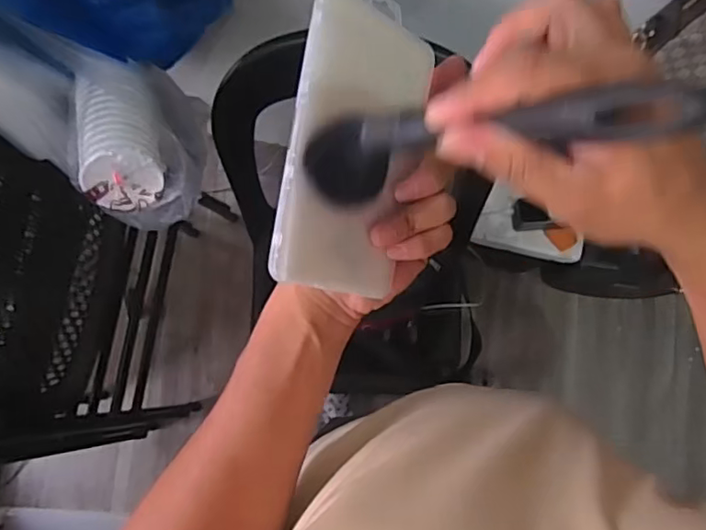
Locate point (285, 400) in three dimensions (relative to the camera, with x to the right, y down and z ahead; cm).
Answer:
(-4.2, 8.8, 36.2)

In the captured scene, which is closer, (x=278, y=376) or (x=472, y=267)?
(x=278, y=376)

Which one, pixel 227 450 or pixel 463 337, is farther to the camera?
pixel 463 337

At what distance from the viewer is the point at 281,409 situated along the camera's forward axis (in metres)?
0.36

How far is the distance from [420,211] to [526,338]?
1.15m

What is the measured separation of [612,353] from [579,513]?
126.7cm

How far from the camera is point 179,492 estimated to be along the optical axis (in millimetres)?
359

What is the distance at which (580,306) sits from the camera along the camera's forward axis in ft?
4.48

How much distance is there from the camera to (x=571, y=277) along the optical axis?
1244mm

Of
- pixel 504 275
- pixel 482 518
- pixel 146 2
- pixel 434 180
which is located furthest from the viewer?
pixel 504 275

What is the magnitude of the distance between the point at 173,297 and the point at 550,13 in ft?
3.45

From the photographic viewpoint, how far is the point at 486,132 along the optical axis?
24.3cm

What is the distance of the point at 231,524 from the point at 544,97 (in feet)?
0.96

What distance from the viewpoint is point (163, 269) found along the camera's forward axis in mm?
1168

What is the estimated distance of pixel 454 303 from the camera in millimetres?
997

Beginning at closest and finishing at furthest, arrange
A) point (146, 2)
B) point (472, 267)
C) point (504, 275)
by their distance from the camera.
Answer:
point (146, 2) → point (472, 267) → point (504, 275)

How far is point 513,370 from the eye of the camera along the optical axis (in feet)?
4.62

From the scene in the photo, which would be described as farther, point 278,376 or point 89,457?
point 89,457

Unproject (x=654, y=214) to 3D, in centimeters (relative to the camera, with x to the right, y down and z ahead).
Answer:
(13.9, -2.3, 24.2)

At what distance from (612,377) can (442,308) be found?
66.1cm

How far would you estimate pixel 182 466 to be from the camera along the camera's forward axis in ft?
1.22

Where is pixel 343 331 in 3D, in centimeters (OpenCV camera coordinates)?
(-0.5, 4.5, 37.0)

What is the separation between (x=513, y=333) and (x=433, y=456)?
3.852 feet
